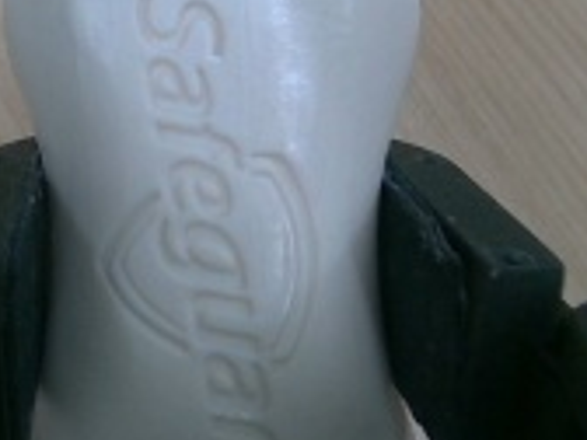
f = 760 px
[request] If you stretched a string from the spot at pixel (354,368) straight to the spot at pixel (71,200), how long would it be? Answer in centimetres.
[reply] 3.1
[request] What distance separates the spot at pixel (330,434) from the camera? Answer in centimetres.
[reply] 7.1
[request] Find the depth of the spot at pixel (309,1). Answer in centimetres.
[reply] 7.0
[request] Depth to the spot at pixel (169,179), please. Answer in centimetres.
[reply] 6.7
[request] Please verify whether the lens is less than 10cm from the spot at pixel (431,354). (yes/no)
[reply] yes
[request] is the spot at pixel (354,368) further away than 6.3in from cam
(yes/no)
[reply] no
